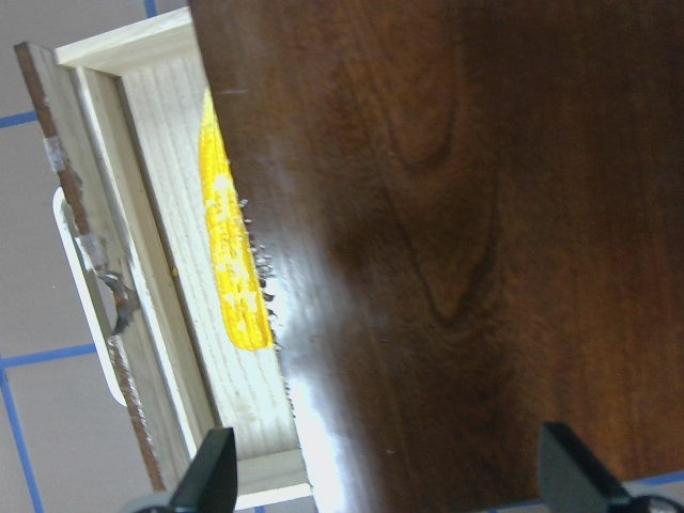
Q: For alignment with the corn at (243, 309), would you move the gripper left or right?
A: Left
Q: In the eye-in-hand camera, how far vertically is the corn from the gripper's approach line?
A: Up: 6 mm
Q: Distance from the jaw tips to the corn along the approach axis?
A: 165 mm
